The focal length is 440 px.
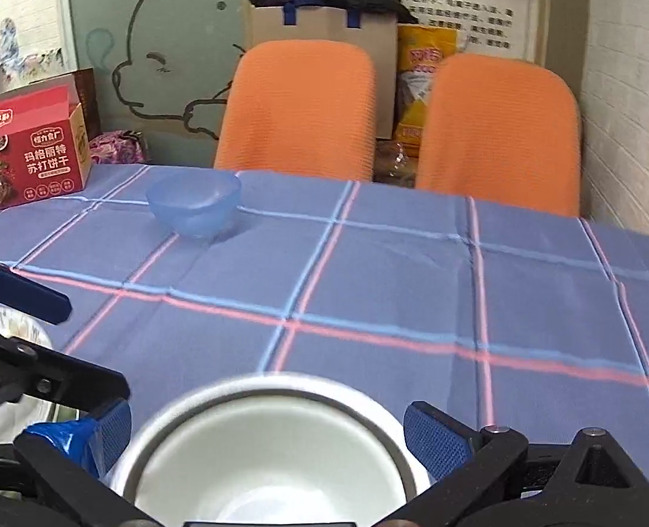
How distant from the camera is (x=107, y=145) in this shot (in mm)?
1439

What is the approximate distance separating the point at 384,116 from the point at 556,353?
1000mm

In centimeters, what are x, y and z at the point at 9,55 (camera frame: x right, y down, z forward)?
(-146.2, -105.0, 155.8)

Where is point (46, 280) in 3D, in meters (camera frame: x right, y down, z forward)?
(-0.254, 0.012, 0.350)

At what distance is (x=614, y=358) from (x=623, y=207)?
0.753 m

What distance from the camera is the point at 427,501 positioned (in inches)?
2.48

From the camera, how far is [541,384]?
0.271 metres

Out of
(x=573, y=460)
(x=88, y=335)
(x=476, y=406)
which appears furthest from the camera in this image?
(x=88, y=335)

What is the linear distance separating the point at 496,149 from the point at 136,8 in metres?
1.374

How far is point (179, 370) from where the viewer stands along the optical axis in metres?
0.273

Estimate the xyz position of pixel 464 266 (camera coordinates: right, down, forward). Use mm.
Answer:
(129, 1, 393)

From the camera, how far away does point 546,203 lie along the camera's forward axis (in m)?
0.881

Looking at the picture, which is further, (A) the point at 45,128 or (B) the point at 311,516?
(A) the point at 45,128

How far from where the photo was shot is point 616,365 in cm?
28.3

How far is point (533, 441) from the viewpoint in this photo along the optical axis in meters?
0.231

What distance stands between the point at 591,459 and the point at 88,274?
395mm

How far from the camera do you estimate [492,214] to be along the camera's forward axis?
0.488 metres

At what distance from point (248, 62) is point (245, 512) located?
3.192ft

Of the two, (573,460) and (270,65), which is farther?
(270,65)

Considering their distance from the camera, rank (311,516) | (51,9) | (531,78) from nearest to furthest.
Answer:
(311,516), (531,78), (51,9)

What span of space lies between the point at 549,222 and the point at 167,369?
0.445 meters

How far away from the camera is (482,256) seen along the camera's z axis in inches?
16.11

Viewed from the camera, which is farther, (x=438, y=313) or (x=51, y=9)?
(x=51, y=9)
